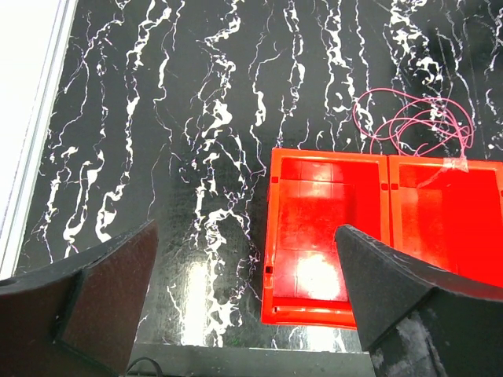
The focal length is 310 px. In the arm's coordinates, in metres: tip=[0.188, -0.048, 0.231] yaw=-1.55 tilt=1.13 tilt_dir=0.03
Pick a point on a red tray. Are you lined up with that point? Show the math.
Red tray: pixel (322, 192)
Where the gripper would land if lowered straight down: (253, 257)
Gap right in the picture: about 0.086 m
Gap up in the picture: about 0.081 m
Picture right, in the arm's axes = (cos(yaw), sin(yaw)) = (cos(-1.55), sin(-1.55)) = (0.021, -1.000)
Picture up, in the arm's axes = (-sin(yaw), cos(yaw)) = (1.000, 0.021)
Move = gap right * picture right + gap up * picture up = 0.086 * (0.021, -1.000) + 0.081 * (1.000, 0.021) = (0.083, -0.084) m
New position = tip + move = (0.188, -0.048) + (0.083, -0.084) = (0.271, -0.132) m
Length of the move = sqrt(0.083^2 + (-0.084)^2) = 0.118 m
Lined up (within 0.02 m)? 0.118 >= 0.02, so no
